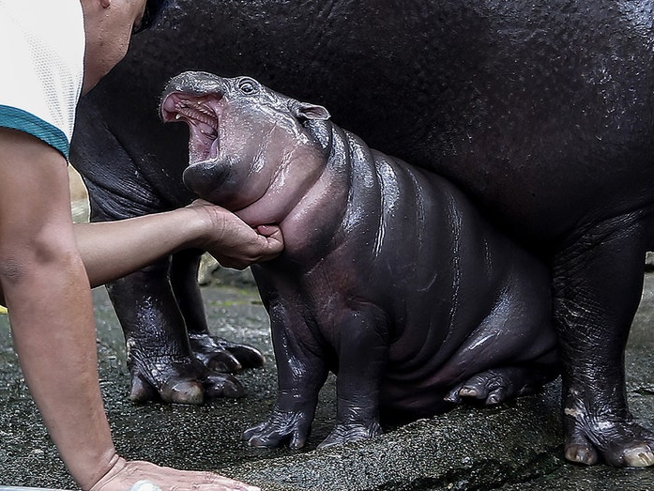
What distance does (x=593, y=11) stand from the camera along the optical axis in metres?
2.59

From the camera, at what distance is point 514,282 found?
2915 millimetres

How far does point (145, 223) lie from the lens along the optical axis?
8.09 ft

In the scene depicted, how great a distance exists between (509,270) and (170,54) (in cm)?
102

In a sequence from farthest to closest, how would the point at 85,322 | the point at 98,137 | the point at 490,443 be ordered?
the point at 98,137 > the point at 490,443 > the point at 85,322

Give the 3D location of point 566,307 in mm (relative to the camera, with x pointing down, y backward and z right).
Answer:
(148, -2829, 573)

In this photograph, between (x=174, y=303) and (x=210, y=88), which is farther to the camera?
(x=174, y=303)

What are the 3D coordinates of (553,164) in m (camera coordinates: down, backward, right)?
(-0.18, -2.67, 0.51)

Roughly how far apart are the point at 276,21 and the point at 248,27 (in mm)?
81

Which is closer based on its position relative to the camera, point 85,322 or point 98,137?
point 85,322

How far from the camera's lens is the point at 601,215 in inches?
106

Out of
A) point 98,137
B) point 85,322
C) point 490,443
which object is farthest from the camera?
point 98,137

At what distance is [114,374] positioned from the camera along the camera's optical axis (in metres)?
3.81

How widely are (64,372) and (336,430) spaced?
37.2 inches

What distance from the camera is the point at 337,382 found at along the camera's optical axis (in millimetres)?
2738

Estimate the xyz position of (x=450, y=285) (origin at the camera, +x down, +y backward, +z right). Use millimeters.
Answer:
(95, -2800, 293)

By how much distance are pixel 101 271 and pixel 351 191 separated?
60cm

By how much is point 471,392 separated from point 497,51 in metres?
0.80

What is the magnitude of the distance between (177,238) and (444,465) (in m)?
0.73

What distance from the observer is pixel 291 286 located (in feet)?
8.98

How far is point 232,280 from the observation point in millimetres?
5781

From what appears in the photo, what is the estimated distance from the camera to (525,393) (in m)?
2.95

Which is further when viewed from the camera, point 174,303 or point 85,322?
point 174,303
